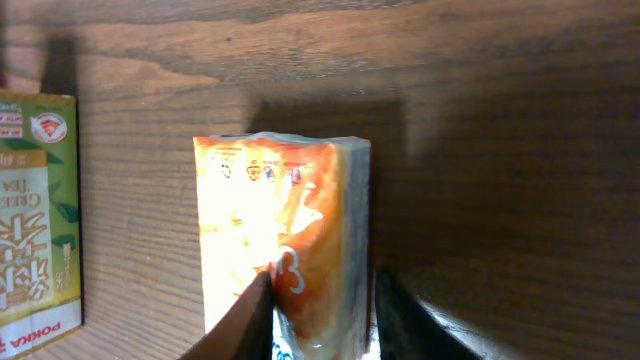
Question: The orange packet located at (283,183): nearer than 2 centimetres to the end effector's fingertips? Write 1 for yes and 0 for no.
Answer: 0

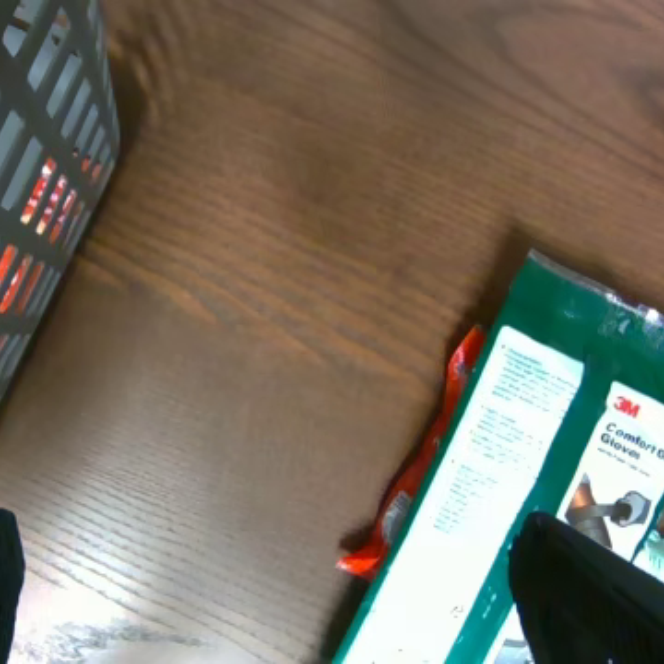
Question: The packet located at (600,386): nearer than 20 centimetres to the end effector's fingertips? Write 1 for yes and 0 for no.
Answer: 0

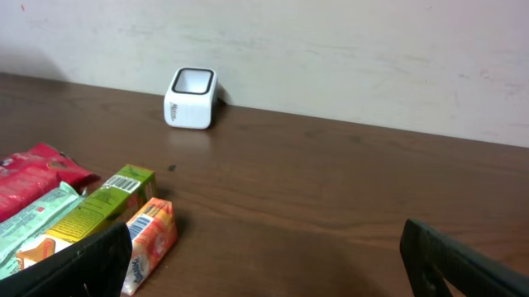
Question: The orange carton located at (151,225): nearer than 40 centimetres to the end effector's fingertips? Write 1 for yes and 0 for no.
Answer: 1

